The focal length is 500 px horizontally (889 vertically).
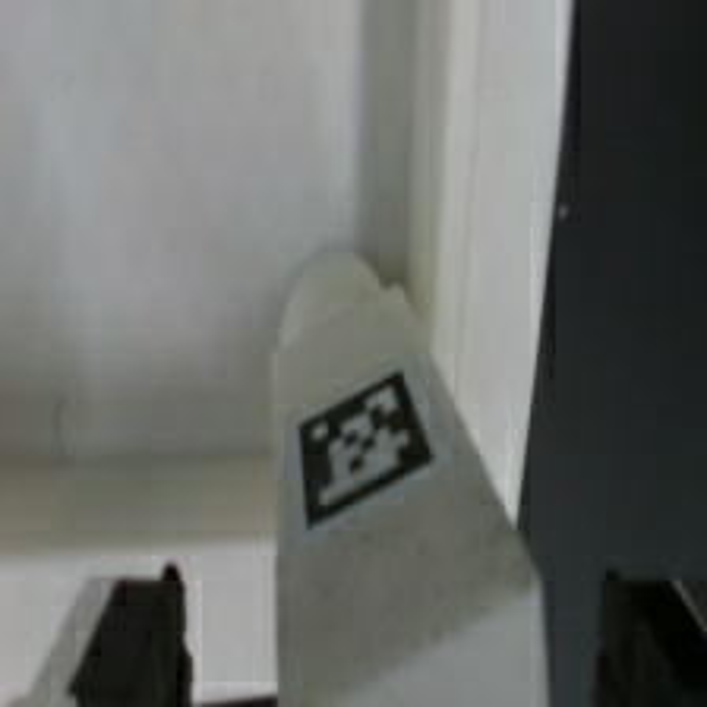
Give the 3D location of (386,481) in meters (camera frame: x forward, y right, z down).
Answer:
(0.078, 0.004, 0.012)

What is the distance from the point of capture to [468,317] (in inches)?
4.77

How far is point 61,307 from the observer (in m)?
0.129

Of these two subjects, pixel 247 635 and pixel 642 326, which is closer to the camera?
pixel 247 635

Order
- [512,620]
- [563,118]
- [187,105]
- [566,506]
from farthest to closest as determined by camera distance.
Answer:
1. [566,506]
2. [563,118]
3. [187,105]
4. [512,620]

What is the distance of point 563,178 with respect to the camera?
0.150 meters

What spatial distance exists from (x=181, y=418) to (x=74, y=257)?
0.035m

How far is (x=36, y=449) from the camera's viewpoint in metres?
0.135

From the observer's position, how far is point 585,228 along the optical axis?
0.509ft

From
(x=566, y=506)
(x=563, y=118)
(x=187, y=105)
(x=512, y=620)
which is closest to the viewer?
(x=512, y=620)

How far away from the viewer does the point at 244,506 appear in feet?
0.427

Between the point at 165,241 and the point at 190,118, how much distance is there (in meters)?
0.019

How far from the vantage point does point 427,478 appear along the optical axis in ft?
0.253

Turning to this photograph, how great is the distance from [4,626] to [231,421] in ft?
0.194

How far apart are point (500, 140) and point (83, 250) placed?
0.340 ft

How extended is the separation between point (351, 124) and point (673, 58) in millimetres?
99

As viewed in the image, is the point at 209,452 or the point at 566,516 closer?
the point at 209,452

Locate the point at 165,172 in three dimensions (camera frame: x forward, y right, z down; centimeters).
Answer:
(12.7, -4.9, -2.5)

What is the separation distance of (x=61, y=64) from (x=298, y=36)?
0.183 ft

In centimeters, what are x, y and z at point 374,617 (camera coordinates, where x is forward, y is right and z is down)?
(6.5, 0.2, 2.0)

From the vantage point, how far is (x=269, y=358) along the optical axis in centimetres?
14.2

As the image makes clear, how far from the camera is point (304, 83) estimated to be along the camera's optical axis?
0.421 ft
